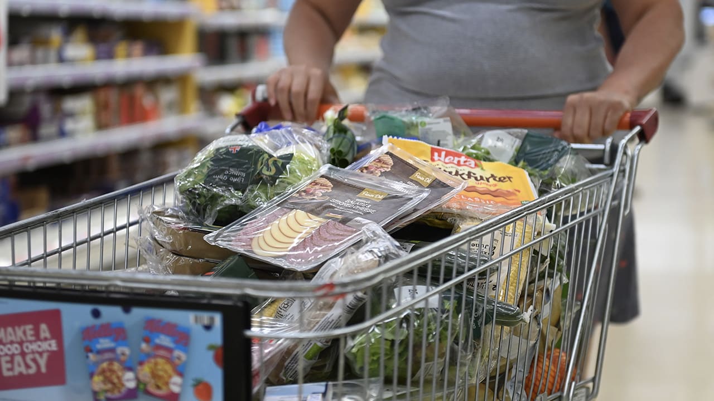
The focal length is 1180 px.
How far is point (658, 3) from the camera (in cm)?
168.4
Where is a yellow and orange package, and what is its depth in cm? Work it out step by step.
Pixel: (479, 177)
Edge pixels: (389, 142), (530, 200)
Apparent size = sqrt((530 - 389)^2 + (200 - 142)^2) = 152 px
Physical size: about 17.1 cm
Depth = focal length * physical size / apparent size = 1180 * 17.1 / 152 = 132.8 cm
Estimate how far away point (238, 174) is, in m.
1.289
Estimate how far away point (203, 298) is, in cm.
100.2
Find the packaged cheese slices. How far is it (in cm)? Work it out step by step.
Pixel: (318, 218)
Edge pixels: (209, 241), (425, 188)
Apparent size = sqrt((425 - 209)^2 + (241 - 188)^2) = 222 px
Physical size: about 22.5 cm
Depth = focal length * physical size / apparent size = 1180 * 22.5 / 222 = 119.6 cm
